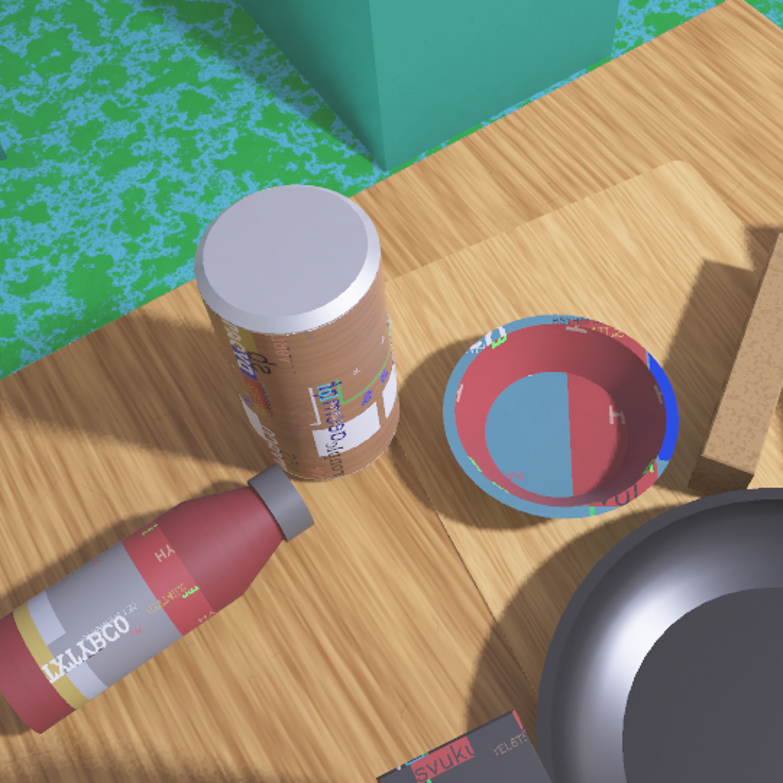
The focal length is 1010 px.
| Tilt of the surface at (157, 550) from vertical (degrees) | 86 degrees |
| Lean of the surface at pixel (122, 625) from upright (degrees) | 51 degrees |
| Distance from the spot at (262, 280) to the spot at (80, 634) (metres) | 0.146 m |
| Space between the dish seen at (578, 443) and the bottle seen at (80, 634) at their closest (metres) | 0.063 m |
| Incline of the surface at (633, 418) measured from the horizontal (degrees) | 54 degrees |
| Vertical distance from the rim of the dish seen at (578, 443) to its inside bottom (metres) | 0.019 m |
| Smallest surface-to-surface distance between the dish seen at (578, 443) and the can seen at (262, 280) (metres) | 0.020 m |
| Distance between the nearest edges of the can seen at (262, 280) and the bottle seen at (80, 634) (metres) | 0.007 m |
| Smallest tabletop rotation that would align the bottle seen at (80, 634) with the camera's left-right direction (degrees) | 36 degrees |
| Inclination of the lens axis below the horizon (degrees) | 59 degrees |
